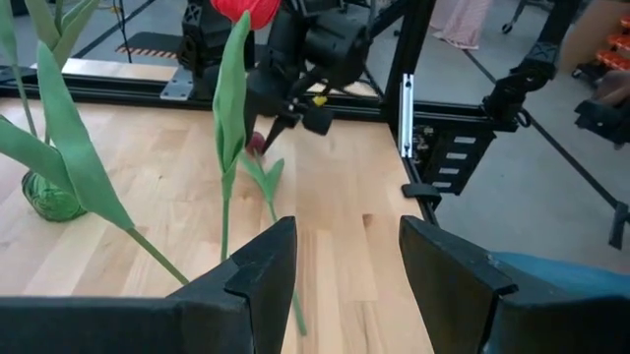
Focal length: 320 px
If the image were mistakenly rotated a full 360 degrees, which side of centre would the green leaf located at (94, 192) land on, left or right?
left
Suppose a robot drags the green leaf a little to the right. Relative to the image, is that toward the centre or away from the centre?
toward the centre
